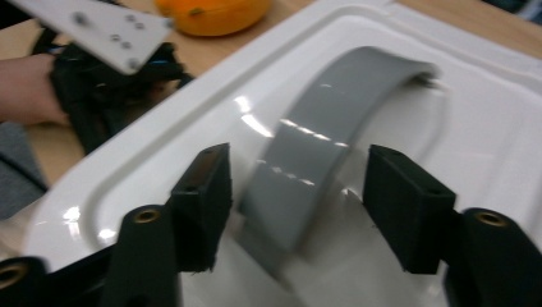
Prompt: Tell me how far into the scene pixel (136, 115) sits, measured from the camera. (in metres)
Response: About 0.298 metres from the camera.

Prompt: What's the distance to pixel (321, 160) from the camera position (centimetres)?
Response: Depth: 8.7 centimetres.

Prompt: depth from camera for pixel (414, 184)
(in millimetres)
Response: The camera is 73 millimetres from pixel (414, 184).

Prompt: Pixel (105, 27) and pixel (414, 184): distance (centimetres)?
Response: They're about 19.7 centimetres apart.

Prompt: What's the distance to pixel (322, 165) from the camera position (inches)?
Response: About 3.4 inches from the camera.

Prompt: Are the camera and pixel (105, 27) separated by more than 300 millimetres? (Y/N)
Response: N.

